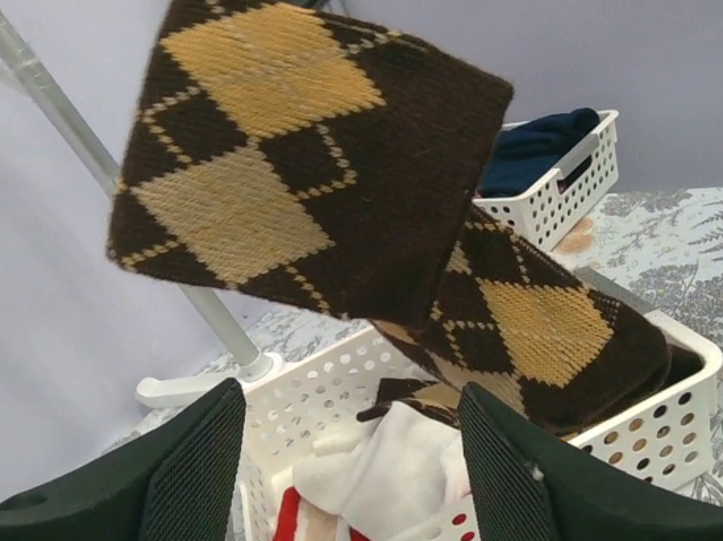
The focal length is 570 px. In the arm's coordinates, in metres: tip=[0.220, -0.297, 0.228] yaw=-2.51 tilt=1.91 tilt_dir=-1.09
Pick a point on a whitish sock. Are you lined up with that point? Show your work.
Whitish sock: pixel (393, 466)
Spot straight below the gripper: below the image
Error right in the image ~ -0.044 m
Error up in the image ~ 0.160 m
Image right, in the arm's axes = (cos(yaw), sin(yaw)) = (cos(-2.51), sin(-2.51)) = (-0.807, -0.590)
Image up, in the arm's axes = (-sin(yaw), cos(yaw)) = (0.590, -0.807)
Move = error right * image right + error up * image up = -0.044 * (-0.807, -0.590) + 0.160 * (0.590, -0.807) = (0.130, -0.103) m
Target = tip + move = (0.220, -0.297) + (0.130, -0.103) = (0.350, -0.400) m
Length of the move = sqrt(0.130**2 + (-0.103)**2) = 0.166 m
Lined up (within 0.02 m)? 0.166 >= 0.02, so no
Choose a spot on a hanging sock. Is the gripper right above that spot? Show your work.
Hanging sock: pixel (303, 159)
Spot straight below the gripper: below the image
Error right in the image ~ 0.009 m
Error up in the image ~ 0.024 m
Image right, in the arm's axes = (cos(yaw), sin(yaw)) = (cos(-2.51), sin(-2.51)) = (-0.807, -0.590)
Image up, in the arm's axes = (-sin(yaw), cos(yaw)) = (0.590, -0.807)
Move = error right * image right + error up * image up = 0.009 * (-0.807, -0.590) + 0.024 * (0.590, -0.807) = (0.007, -0.025) m
Target = tip + move = (0.220, -0.297) + (0.007, -0.025) = (0.227, -0.322) m
Length of the move = sqrt(0.007**2 + (-0.025)**2) = 0.026 m
Lined up (within 0.02 m)? 0.026 >= 0.02, so no
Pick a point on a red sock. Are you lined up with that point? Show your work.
Red sock: pixel (293, 519)
Spot straight below the gripper: below the image
Error right in the image ~ -0.133 m
Error up in the image ~ 0.172 m
Image right, in the arm's axes = (cos(yaw), sin(yaw)) = (cos(-2.51), sin(-2.51)) = (-0.807, -0.590)
Image up, in the arm's axes = (-sin(yaw), cos(yaw)) = (0.590, -0.807)
Move = error right * image right + error up * image up = -0.133 * (-0.807, -0.590) + 0.172 * (0.590, -0.807) = (0.209, -0.060) m
Target = tip + move = (0.220, -0.297) + (0.209, -0.060) = (0.429, -0.357) m
Length of the move = sqrt(0.209**2 + (-0.060)**2) = 0.217 m
Lined up (within 0.02 m)? 0.217 >= 0.02, so no
